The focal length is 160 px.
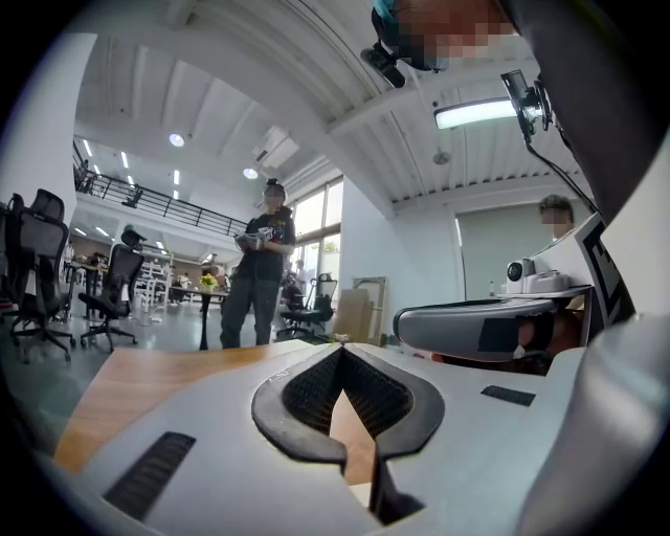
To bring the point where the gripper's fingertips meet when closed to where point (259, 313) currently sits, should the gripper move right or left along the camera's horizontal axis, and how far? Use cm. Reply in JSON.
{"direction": "left", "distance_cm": 58.1}

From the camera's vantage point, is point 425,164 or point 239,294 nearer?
point 239,294

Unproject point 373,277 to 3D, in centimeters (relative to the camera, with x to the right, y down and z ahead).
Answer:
(65.3, 21.0, 284.3)

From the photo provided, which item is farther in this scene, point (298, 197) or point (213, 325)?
point (298, 197)

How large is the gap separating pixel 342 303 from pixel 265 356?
231.0cm

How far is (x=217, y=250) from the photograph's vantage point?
4670 millimetres

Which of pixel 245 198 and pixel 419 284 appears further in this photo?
pixel 245 198

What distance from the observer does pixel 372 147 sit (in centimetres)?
163.2

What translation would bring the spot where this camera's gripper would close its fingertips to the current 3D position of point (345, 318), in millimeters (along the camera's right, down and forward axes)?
(145, 887, 2645)

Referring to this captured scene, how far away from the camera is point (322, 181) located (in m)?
4.23

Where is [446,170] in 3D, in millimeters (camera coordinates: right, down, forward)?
(1549, -1374, 1782)

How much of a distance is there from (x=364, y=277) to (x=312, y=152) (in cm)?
366.8

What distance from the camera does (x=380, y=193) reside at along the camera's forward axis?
2.31m

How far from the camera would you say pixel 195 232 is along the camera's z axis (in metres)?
3.82

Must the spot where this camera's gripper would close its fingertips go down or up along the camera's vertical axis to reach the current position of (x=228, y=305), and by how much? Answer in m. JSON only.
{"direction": "down", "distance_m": 0.229}

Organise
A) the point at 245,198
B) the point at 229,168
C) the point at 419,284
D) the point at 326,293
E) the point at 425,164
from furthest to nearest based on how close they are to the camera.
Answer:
the point at 245,198, the point at 229,168, the point at 326,293, the point at 419,284, the point at 425,164

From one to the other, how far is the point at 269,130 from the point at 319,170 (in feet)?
5.46

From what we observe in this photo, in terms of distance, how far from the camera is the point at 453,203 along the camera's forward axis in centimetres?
221.7

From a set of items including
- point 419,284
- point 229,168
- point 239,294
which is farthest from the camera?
point 229,168

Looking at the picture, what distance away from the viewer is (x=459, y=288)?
79.79 inches

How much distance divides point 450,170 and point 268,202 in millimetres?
2409

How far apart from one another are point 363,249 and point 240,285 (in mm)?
2428

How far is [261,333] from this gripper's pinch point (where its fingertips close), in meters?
1.18

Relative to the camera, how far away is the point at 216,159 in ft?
12.45

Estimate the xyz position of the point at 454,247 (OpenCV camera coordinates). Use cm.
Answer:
(184.3, -29.8, 214.7)

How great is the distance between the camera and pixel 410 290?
8.037 feet

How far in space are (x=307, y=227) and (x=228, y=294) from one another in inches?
148.97
